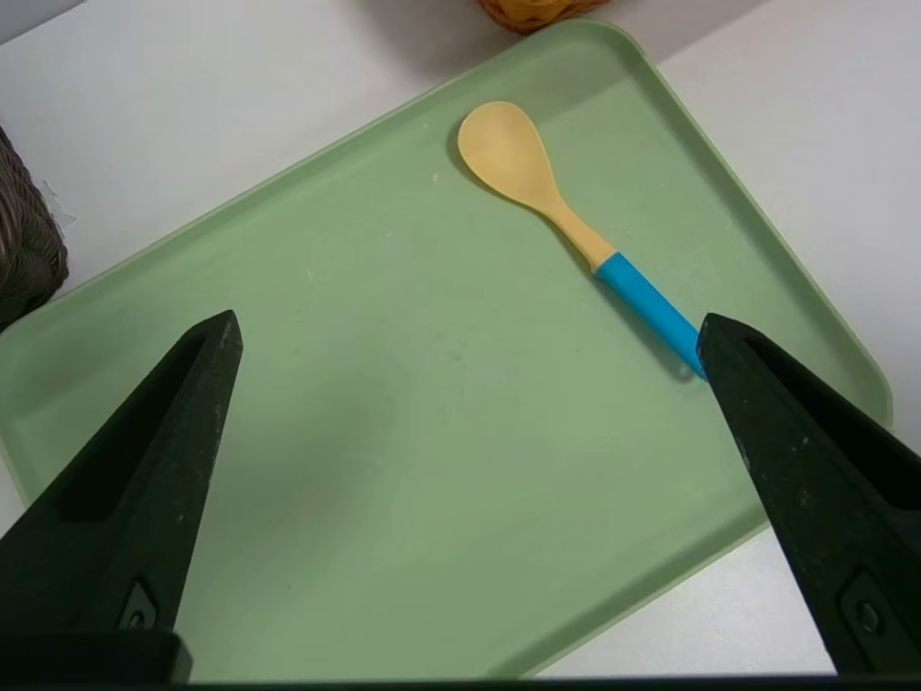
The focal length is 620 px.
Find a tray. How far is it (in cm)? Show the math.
Position in the image: (479, 478)
Opposite edges: (297, 164), (571, 645)
Span in pixels = sqrt((571 - 297)^2 + (645 - 164)^2) = 554 px
Physical span: about 27.1 cm
Depth = focal length * physical span / span in pixels = 620 * 27.1 / 554 = 30.3 cm
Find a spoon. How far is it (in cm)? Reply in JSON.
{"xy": [500, 145], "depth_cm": 32.1}
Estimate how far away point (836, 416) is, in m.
0.091
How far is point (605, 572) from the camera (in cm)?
28.5
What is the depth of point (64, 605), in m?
0.063
